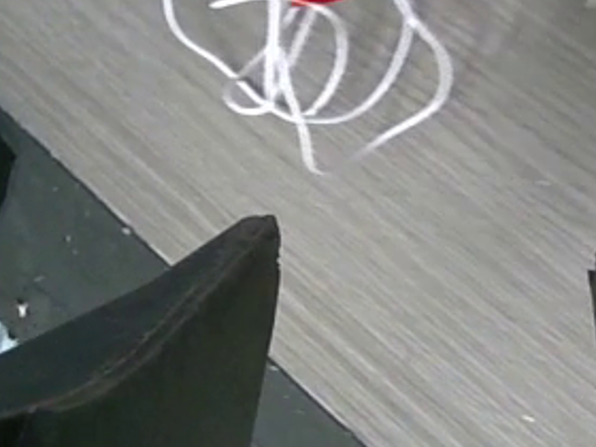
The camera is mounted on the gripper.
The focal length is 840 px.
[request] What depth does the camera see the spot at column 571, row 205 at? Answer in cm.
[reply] 20.8 cm
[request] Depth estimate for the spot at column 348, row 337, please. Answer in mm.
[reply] 277 mm
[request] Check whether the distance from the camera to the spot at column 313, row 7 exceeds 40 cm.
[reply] No
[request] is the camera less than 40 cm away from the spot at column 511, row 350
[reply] Yes
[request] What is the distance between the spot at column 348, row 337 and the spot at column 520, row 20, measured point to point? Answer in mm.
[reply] 124 mm
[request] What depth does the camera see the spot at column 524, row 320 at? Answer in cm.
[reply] 23.1 cm
